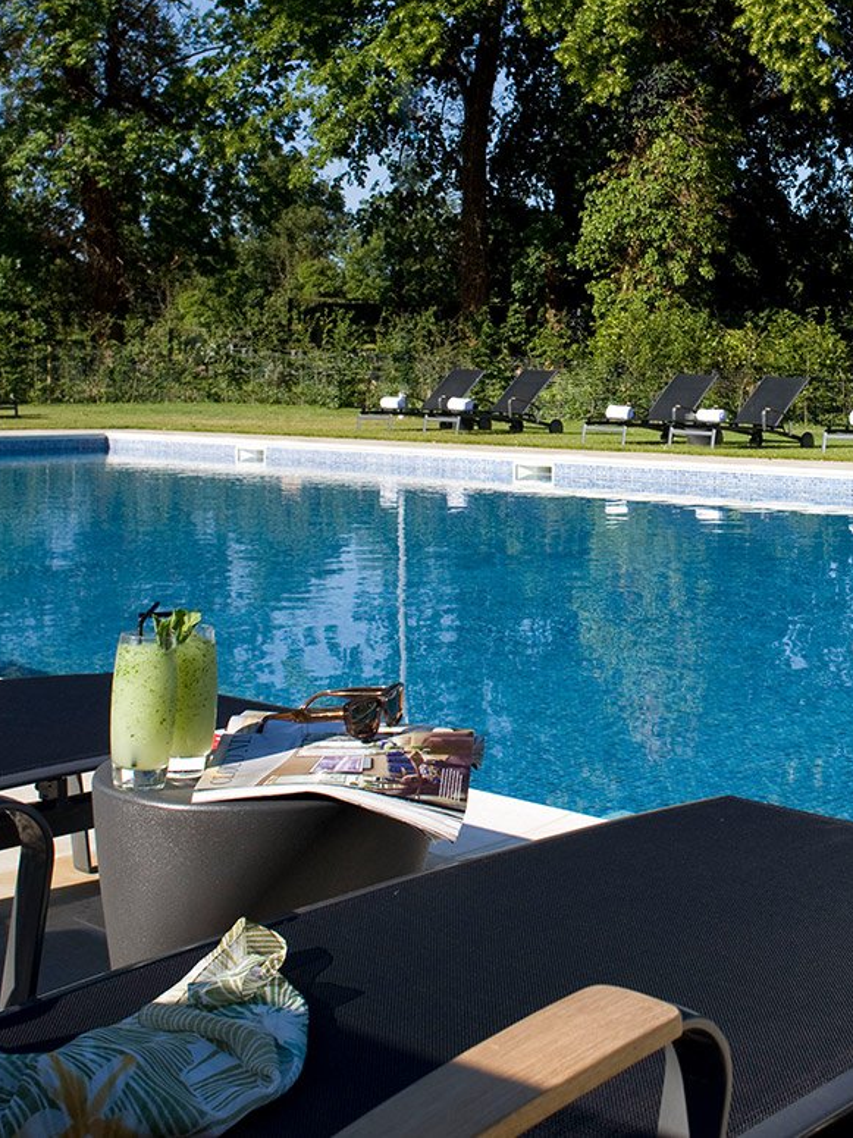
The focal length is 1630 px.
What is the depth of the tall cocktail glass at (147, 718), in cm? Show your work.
Edges: (147, 631), (138, 785)
True span ≈ 23.6 cm
Span in pixels = √((147 − 138)² + (785 − 631)²) = 154 px
Distance = focal length × true span ÷ span in pixels = 1630 × 23.6 ÷ 154 = 249.8 cm
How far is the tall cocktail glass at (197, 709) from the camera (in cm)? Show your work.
Edges: (200, 622), (193, 778)
True span ≈ 24.0 cm
Span in pixels = √((200 − 193)² + (778 − 622)²) = 156 px
Distance = focal length × true span ÷ span in pixels = 1630 × 24.0 ÷ 156 = 250.8 cm
